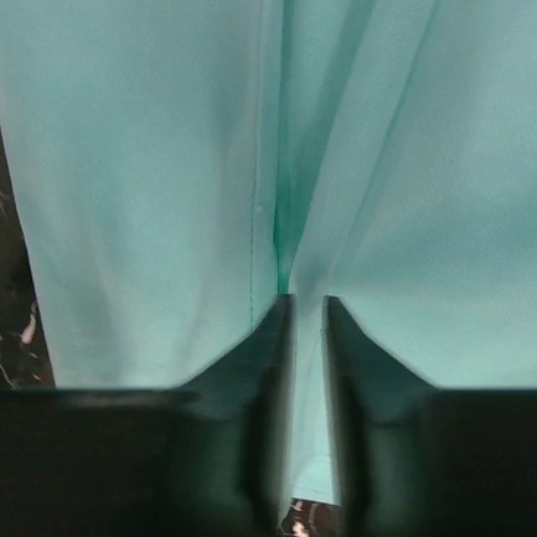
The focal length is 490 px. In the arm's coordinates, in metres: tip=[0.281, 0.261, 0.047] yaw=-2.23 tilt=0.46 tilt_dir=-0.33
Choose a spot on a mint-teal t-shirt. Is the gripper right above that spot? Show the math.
Mint-teal t-shirt: pixel (469, 165)
Spot straight below the gripper: (320, 264)
Offset right in the picture: about 0.048 m
Offset up in the picture: about 0.038 m
Picture right, in the arm's axes = (cos(yaw), sin(yaw)) = (cos(-2.23), sin(-2.23)) = (-0.612, -0.790)
Picture up, in the arm's axes = (-sin(yaw), cos(yaw)) = (0.790, -0.612)
Move = offset right * picture right + offset up * picture up = 0.048 * (-0.612, -0.790) + 0.038 * (0.790, -0.612) = (0.001, -0.061) m
Goal = tip + move = (0.281, 0.261) + (0.001, -0.061) = (0.282, 0.200) m
Distance to move = sqrt(0.001^2 + (-0.061)^2) = 0.061 m
Lined up (within 0.02 m)? 0.061 >= 0.02, so no
